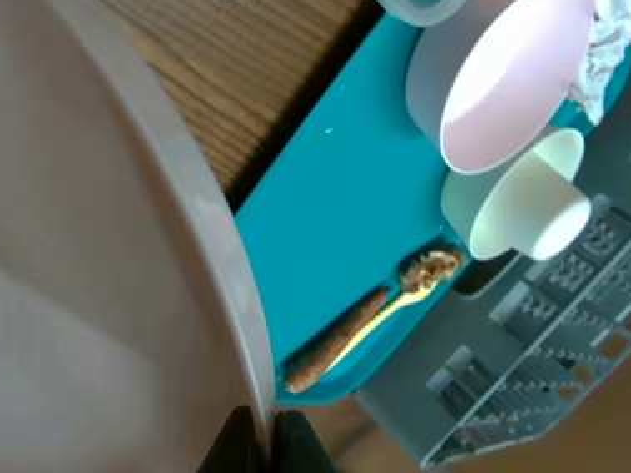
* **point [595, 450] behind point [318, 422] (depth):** 42 cm
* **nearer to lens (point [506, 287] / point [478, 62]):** point [478, 62]
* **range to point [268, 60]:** 27 cm
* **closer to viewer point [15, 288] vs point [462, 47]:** point [15, 288]
